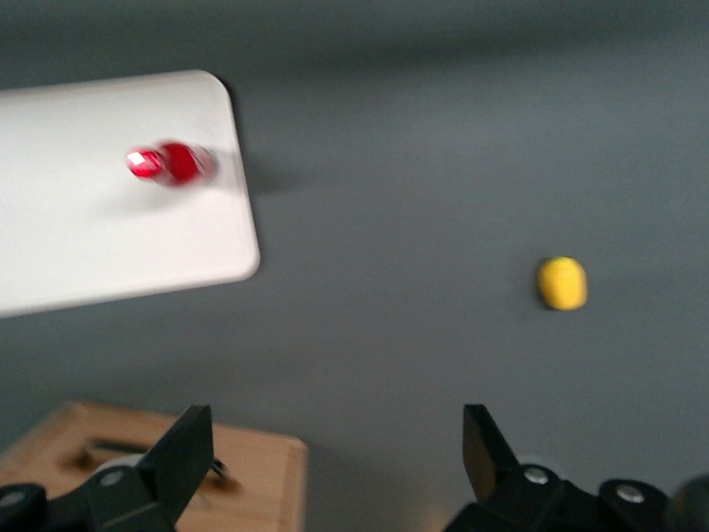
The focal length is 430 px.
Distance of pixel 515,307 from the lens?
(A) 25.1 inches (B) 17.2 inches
(A) 25.1 inches
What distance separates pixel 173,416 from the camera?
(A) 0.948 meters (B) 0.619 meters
(B) 0.619 meters
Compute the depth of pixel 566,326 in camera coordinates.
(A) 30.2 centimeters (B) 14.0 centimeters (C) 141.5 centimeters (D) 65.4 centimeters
(D) 65.4 centimeters
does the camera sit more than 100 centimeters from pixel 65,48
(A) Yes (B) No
(B) No
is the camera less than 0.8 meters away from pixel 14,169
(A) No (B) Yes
(B) Yes
